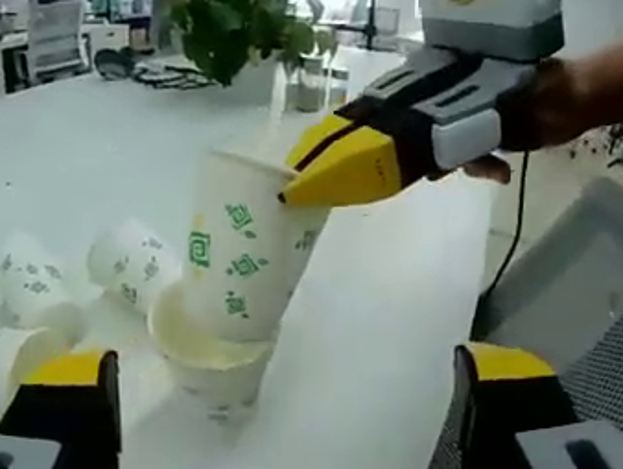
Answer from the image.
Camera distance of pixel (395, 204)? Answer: About 0.52 metres
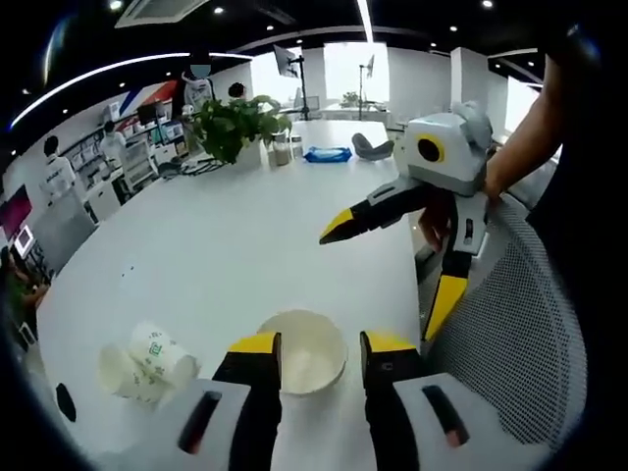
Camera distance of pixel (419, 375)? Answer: About 0.06 metres
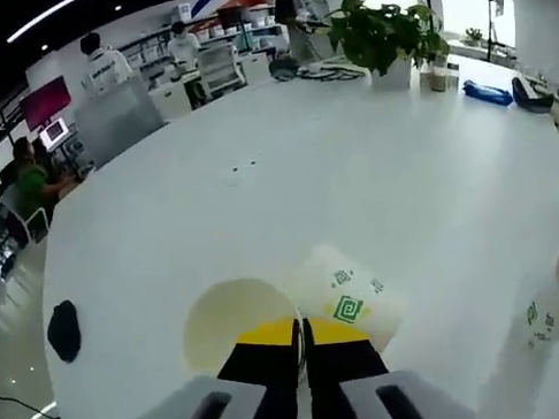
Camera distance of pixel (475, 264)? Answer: About 0.19 metres
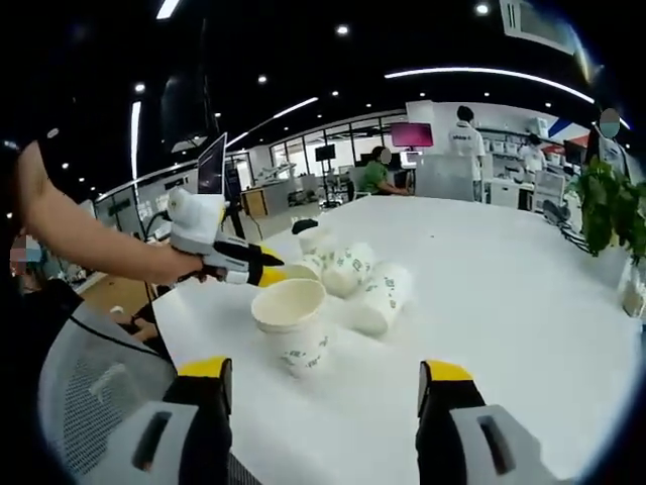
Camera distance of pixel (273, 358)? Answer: About 0.25 metres
